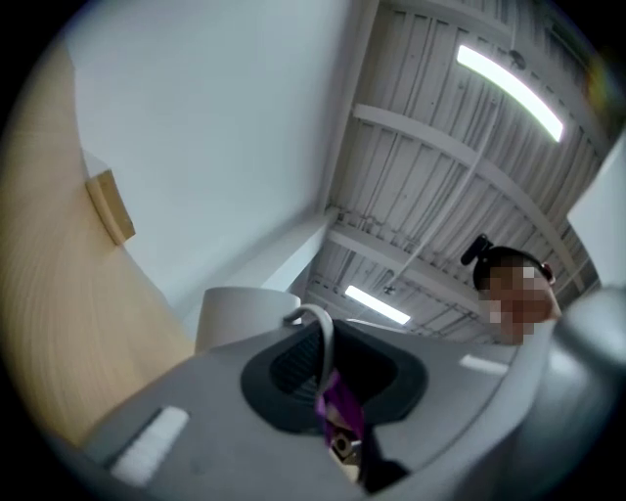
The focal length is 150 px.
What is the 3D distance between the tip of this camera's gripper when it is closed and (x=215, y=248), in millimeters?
887

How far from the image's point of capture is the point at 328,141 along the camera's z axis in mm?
1228

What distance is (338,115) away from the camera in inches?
42.70

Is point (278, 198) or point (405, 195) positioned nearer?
point (278, 198)

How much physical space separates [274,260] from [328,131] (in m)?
1.248

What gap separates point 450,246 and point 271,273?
209.3cm

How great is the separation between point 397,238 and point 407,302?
1170 millimetres

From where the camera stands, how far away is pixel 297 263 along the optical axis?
1.437 m

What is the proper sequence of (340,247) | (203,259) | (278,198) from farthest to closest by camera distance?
(340,247) → (278,198) → (203,259)

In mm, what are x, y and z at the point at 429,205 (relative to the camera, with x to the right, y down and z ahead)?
(1272, -485, 1450)

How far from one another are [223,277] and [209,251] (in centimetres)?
25.2

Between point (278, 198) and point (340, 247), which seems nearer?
point (278, 198)

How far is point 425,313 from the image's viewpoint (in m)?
2.081

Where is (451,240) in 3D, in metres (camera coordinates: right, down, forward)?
(1.641, -0.091, 1.486)

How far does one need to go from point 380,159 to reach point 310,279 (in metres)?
2.356

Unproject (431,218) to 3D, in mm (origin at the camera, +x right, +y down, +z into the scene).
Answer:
(1338, -347, 1508)

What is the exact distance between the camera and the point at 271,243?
124.7 centimetres

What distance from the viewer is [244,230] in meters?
0.901

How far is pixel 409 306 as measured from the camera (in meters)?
2.187

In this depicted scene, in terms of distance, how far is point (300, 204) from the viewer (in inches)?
54.98

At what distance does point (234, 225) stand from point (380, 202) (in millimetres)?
1628

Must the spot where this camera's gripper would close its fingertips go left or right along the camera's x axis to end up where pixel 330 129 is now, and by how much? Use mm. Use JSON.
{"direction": "right", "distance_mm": 79}

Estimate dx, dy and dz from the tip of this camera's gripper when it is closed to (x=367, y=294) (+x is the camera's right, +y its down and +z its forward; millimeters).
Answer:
(629, 585, 1799)

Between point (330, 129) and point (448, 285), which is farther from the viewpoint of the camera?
point (448, 285)

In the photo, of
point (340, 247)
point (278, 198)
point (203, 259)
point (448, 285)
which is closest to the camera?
point (203, 259)

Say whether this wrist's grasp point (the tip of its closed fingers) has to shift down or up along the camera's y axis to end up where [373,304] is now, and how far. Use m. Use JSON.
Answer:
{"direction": "down", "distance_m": 0.745}

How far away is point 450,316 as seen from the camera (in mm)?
1847
